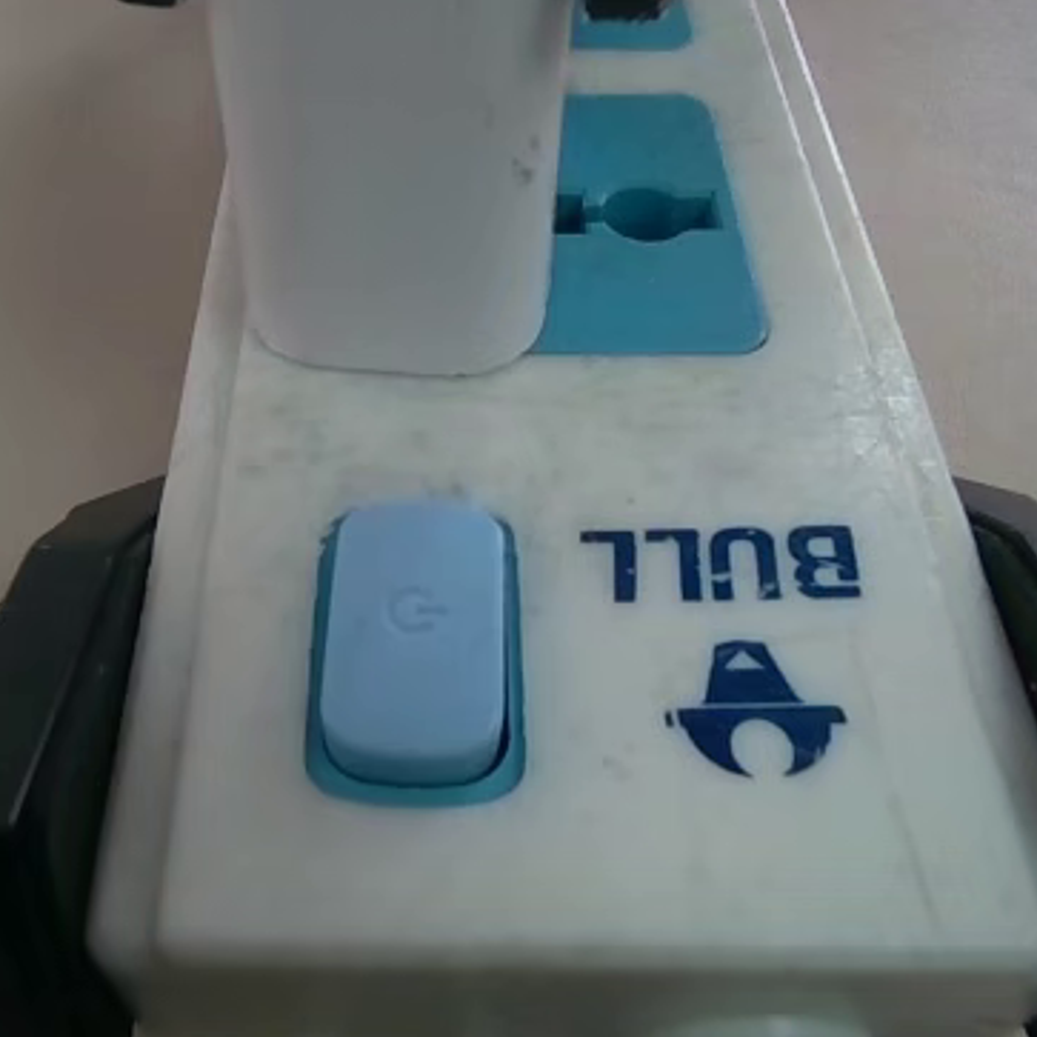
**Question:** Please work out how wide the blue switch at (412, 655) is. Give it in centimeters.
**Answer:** 1.2 centimeters

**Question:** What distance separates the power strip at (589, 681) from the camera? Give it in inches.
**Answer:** 2.8 inches

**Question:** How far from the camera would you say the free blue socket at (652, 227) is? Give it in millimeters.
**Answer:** 103 millimeters

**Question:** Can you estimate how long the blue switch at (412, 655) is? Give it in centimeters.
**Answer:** 1.9 centimeters

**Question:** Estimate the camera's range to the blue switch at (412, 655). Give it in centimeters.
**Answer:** 6.9 centimeters

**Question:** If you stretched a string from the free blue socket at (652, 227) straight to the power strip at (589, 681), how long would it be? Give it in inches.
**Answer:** 1.9 inches

